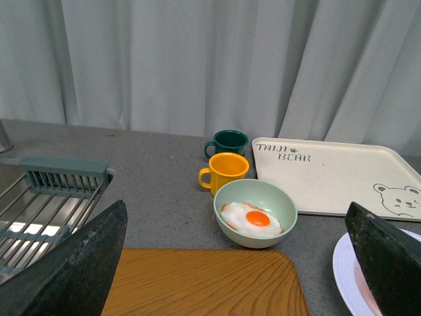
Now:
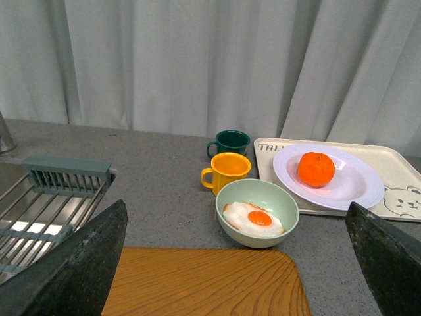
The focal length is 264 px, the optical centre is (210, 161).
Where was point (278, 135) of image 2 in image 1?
[276, 135]
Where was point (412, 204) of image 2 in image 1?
[410, 203]
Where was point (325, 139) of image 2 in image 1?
[323, 139]
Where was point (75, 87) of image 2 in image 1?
[73, 87]
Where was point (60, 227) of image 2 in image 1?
[58, 228]
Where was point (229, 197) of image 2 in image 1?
[227, 197]
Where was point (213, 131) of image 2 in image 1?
[211, 131]
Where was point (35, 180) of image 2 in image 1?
[32, 180]
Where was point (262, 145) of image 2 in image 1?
[260, 145]
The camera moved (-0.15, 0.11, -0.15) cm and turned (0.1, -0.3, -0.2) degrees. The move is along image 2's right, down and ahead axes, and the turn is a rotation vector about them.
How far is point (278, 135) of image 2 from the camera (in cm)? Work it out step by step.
Same point in image 1: (276, 135)
Lens distortion: small
Corrected for the turn = (276, 135) rotated by (-0.1, 0.3, 0.2) degrees = (278, 136)
Parallax in y = 136 - 135 = 1 px, too small to triangulate
Estimated depth ≈ 71.2 cm
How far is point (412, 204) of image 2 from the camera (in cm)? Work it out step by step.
Same point in image 1: (410, 203)
Lens distortion: small
Corrected for the turn = (410, 203) rotated by (-0.1, 0.3, 0.2) degrees = (412, 204)
Parallax in x = 412 - 412 = 0 px, too small to triangulate
Estimated depth ≈ 53.2 cm
